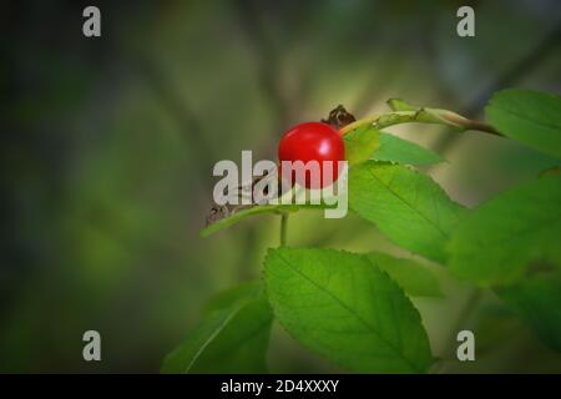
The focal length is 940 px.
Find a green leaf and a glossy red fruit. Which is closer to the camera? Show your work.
Green leaf: at (345, 311), depth ≈ 16.6 cm
Glossy red fruit: at (313, 150), depth ≈ 18.8 cm
Compare the depths: 16.6 < 18.8
Answer: green leaf
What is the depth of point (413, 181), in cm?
17.3
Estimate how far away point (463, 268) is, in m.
0.143
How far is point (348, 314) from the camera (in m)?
0.166
